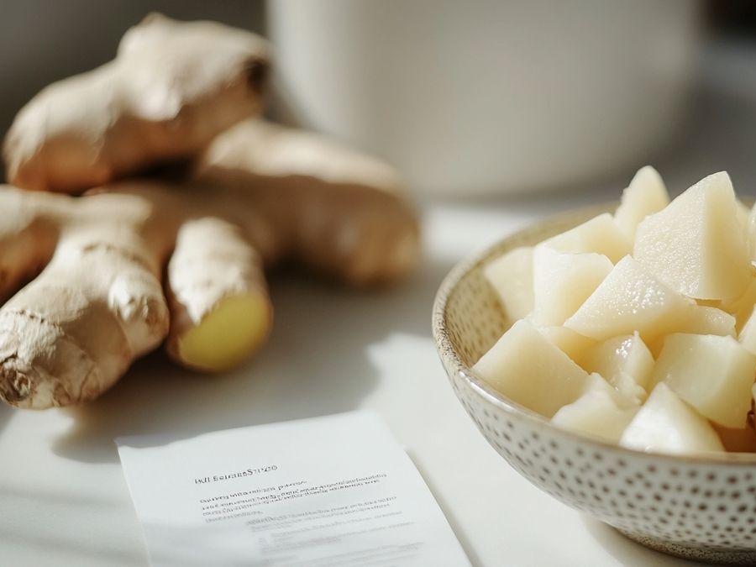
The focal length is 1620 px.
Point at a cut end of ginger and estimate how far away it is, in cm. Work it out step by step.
Pixel: (227, 334)
Endpoints: (185, 363), (269, 304)
Apparent size = √((269 - 185)² + (363 - 304)²) = 103 px
True size ≈ 2.3 cm
Distance from the camera = focal length · true size / apparent size = 1620 · 2.3 / 103 = 36.2 cm
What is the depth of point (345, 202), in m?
0.406
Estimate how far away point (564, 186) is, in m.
0.468
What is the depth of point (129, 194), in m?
0.387
